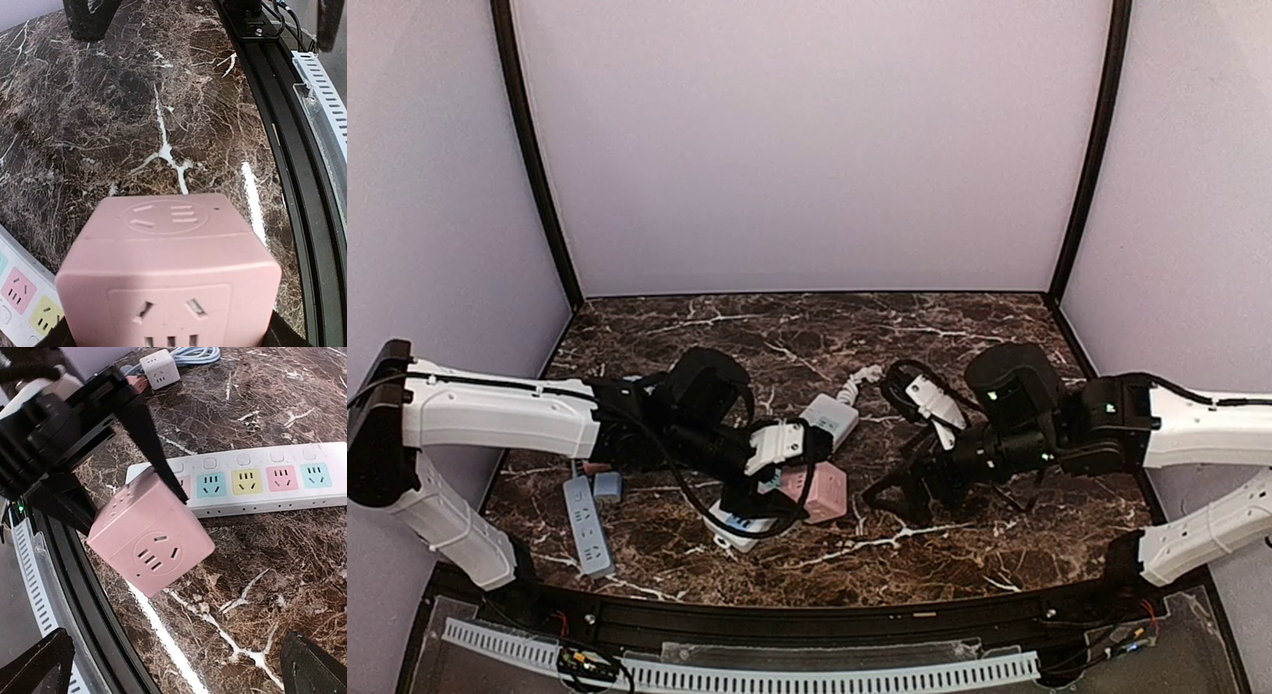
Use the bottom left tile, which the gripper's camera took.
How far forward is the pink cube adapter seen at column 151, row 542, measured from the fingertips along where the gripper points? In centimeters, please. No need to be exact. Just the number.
6
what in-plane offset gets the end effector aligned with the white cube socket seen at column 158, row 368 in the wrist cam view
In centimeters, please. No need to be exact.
left 4 and up 17
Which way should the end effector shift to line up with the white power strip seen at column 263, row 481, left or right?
right
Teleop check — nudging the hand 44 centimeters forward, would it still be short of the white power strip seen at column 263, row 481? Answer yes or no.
No
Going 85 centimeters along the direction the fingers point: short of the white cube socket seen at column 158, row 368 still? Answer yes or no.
No
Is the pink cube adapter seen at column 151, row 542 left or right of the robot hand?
left
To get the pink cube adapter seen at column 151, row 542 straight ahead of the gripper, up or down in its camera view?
up
